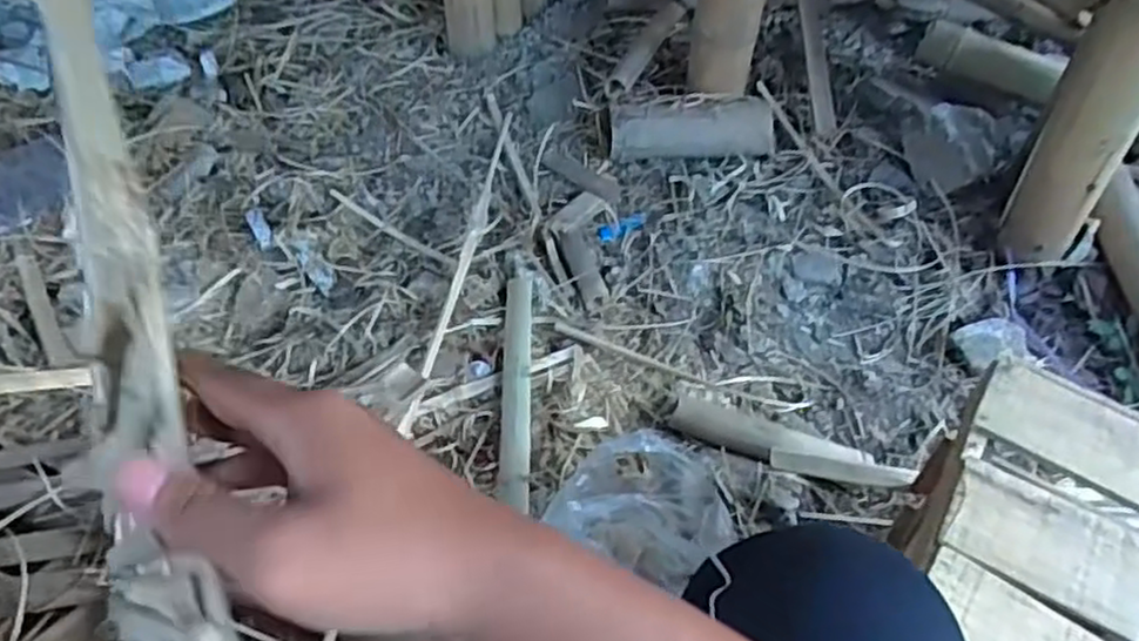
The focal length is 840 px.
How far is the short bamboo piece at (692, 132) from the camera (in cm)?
135.6
